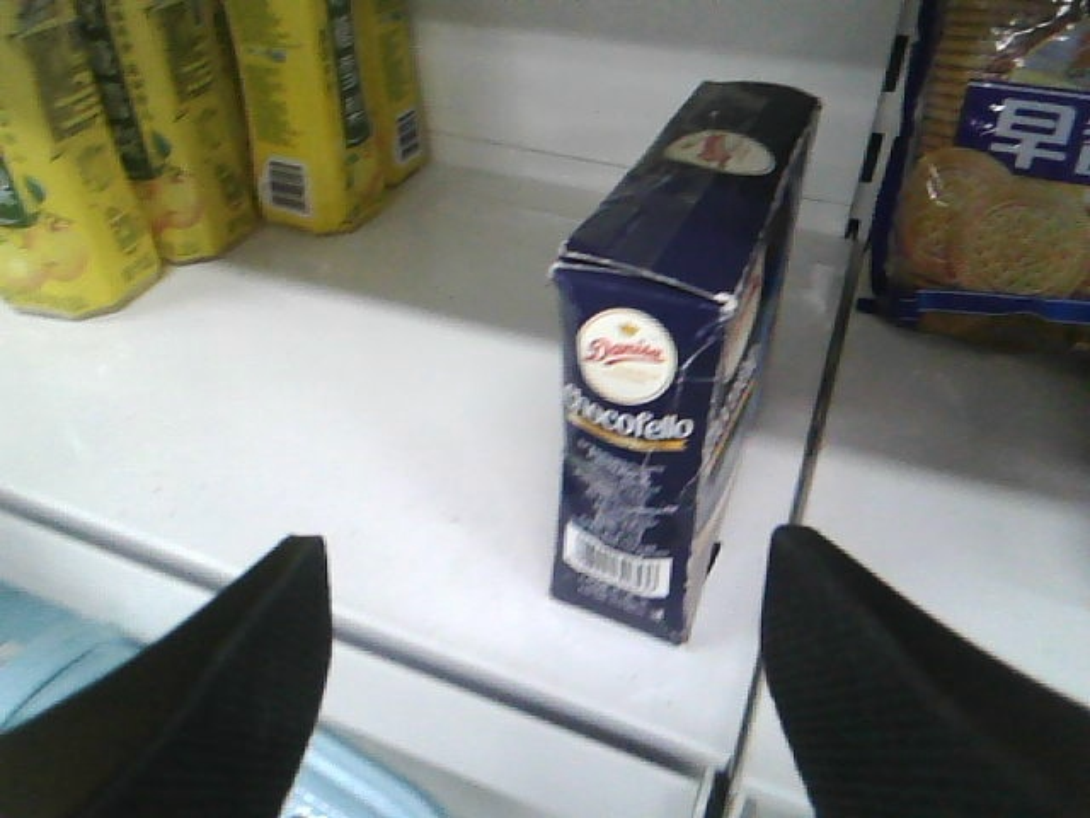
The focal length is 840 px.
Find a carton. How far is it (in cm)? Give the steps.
Position in the image: (77, 247)
Edges: (80, 43), (80, 316)
Apparent span = 316 - 43 = 273 px
Physical span ≈ 11.5 cm
Distance = focal length * physical span / apparent span = 840 * 11.5 / 273 = 35.4 cm
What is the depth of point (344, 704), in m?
0.257
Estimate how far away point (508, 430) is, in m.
0.327
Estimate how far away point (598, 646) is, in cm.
24.7
